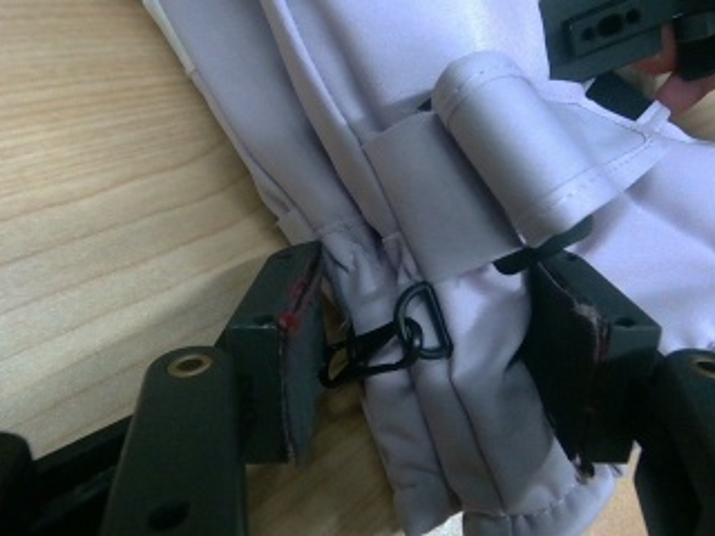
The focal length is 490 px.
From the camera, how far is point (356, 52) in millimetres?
84

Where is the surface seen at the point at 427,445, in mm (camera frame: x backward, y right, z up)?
(-91, 13, -34)

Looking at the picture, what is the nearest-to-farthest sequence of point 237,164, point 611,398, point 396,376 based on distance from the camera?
1. point 611,398
2. point 396,376
3. point 237,164

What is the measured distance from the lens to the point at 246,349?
0.232ft

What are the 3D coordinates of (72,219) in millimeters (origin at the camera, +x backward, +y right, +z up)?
(-100, -58, 10)

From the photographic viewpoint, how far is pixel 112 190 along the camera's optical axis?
106mm

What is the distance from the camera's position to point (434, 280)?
0.086m

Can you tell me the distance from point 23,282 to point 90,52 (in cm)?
6.0

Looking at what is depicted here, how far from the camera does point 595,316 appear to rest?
7.1 cm

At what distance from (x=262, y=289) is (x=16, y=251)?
0.052m

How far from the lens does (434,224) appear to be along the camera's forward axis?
0.279ft

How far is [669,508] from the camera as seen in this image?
6.3 centimetres

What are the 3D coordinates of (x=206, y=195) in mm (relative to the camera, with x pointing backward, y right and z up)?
(-113, -35, 17)

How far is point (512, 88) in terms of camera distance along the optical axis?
7.7cm

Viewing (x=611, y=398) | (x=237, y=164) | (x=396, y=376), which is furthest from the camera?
(x=237, y=164)

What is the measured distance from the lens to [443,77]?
8.0 cm

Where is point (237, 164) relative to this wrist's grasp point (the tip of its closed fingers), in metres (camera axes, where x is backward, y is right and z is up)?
(-0.001, -0.042, 0.031)

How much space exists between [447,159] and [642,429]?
0.052 metres

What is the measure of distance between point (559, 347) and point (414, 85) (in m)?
0.051

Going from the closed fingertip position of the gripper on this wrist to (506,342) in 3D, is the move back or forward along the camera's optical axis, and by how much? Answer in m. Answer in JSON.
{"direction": "back", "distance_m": 0.024}

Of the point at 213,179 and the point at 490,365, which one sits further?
the point at 213,179

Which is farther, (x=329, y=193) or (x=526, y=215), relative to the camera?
(x=329, y=193)

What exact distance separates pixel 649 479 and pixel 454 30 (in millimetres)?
78

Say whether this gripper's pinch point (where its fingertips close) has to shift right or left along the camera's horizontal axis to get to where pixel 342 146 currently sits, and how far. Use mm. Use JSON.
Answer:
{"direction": "left", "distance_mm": 17}

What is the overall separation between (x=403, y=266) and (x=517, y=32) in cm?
5.1

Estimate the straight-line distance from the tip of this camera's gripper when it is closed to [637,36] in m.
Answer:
0.083
